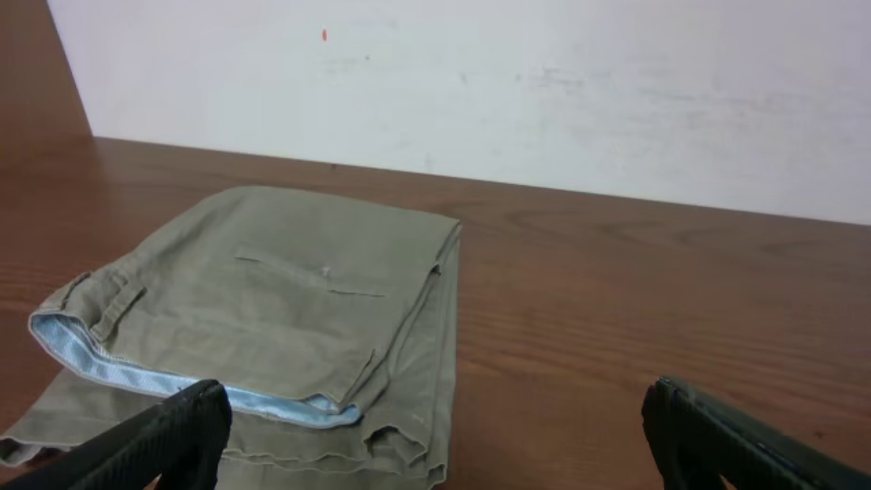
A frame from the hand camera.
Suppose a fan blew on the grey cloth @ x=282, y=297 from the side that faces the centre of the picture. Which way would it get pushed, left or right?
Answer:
Left
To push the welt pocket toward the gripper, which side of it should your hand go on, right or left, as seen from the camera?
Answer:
Left
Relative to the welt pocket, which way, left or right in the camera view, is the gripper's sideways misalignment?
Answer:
Right
